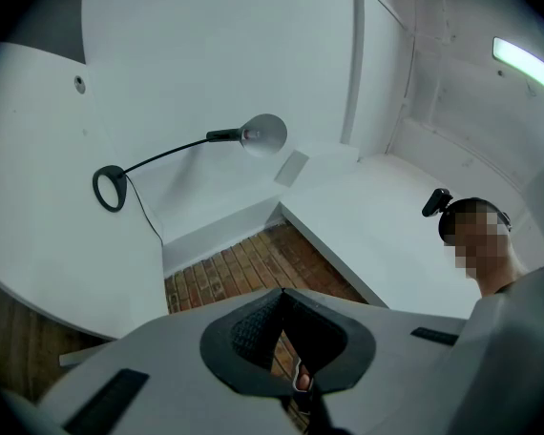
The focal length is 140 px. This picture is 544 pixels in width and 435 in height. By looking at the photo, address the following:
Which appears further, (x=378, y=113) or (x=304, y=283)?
(x=378, y=113)

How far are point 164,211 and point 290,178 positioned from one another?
0.668 meters

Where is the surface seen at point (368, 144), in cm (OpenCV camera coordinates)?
(86.9, -66.9, 106.0)

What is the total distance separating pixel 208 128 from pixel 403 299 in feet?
3.316

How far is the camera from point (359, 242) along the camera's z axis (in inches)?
21.97

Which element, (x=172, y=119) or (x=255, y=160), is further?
(x=255, y=160)

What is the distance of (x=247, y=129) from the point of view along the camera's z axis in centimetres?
41.7

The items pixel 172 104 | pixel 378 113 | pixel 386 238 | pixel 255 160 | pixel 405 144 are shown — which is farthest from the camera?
pixel 405 144

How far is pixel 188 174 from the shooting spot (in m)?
0.584

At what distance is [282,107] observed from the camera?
608 millimetres

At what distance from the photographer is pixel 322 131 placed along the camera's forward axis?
0.814 metres

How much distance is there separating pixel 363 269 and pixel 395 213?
464mm

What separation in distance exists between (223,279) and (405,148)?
2.071 meters

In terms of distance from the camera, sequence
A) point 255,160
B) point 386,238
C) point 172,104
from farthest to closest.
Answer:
point 255,160
point 386,238
point 172,104

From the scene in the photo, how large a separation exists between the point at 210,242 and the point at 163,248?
22.2 cm

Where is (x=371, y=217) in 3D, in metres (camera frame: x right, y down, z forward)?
(0.517, 0.002, 0.650)

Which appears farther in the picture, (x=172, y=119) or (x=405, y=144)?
(x=405, y=144)

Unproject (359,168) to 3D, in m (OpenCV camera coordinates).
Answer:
(0.717, -0.411, 1.034)

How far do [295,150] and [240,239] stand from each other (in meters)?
0.603

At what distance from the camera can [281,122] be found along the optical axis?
406 mm

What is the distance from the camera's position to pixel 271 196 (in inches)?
29.40

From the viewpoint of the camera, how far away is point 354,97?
701mm

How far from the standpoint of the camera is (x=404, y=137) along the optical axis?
109.9 centimetres
